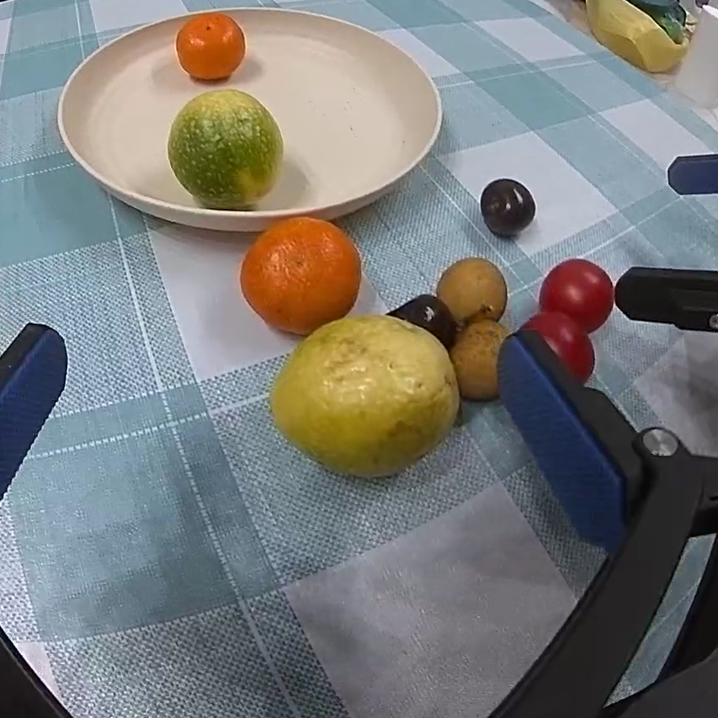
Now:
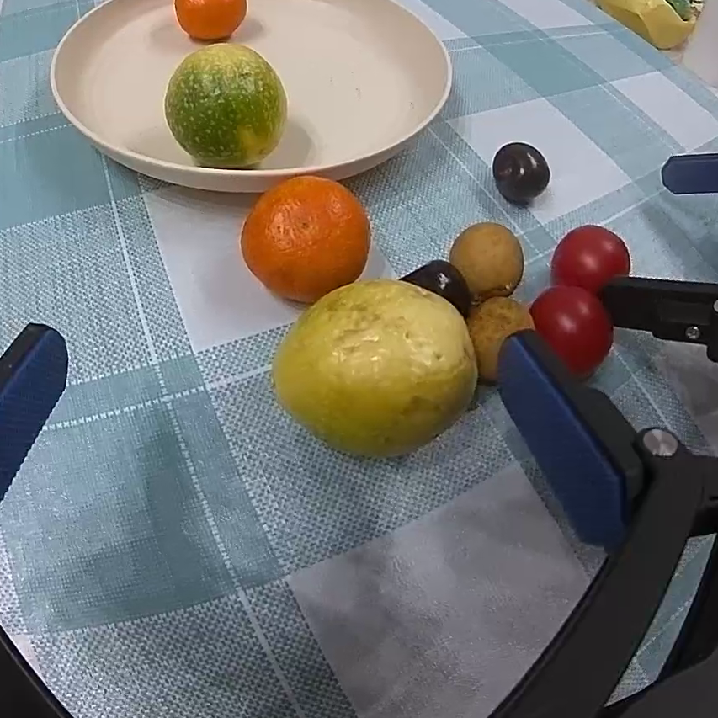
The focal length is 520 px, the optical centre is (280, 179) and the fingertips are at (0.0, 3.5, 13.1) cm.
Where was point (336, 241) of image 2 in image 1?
[328, 278]
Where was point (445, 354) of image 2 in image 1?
[426, 383]
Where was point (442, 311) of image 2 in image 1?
[425, 343]
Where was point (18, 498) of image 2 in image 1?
[33, 515]
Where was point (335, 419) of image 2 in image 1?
[326, 442]
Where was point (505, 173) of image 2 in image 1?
[492, 209]
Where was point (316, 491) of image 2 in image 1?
[311, 509]
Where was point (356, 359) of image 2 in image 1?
[344, 388]
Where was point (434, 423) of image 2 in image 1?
[418, 446]
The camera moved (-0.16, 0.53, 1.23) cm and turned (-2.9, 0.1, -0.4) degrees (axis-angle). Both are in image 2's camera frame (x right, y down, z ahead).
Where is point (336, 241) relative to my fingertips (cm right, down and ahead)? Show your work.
Match in image 1: (328, 278)
Lens distortion: too large to triangulate
Depth by eye ~ 15.5 cm
Right of the camera = (x - centre x) * depth / focal length = (336 - 280) * 15.5 / 520 = 1.7 cm
Down from the camera = (y - centre y) * depth / focal length = (241 - 179) * 15.5 / 520 = 1.8 cm
From the fingertips = (right, down, depth) - fingertips = (1.7, 1.8, 15.5) - (0.0, 3.5, 13.1) = (1.7, -1.7, 2.4) cm
Would closing now pinch that exact spot? no
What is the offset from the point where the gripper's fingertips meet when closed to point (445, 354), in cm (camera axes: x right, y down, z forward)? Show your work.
Match in image 1: (426, 383)
Lens distortion: large, but it has little effect on this depth
Without the rotation = (426, 383) rotated by (2.9, -0.1, 0.4) degrees = (421, 354)
Parallax in x = 421 - 445 = -24 px
Pixels from centre = 421 - 280 = 141 px
Depth = (focal length * move right - pixels from centre * move ahead) / parallax = (520 * (-0.16) - 141 * 1.23) / (-24) = (-83.2 - 173.43) / (-24) = -256.63 / (-24) = 10.7 cm
Right of the camera ~ 3.7 cm
Down from the camera ~ 3.9 cm
From the fingertips = (right, down, depth) - fingertips = (3.7, 3.9, 10.7) - (0.0, 3.5, 13.1) = (3.7, 0.4, -2.4) cm
Would closing now pinch that exact spot? maybe
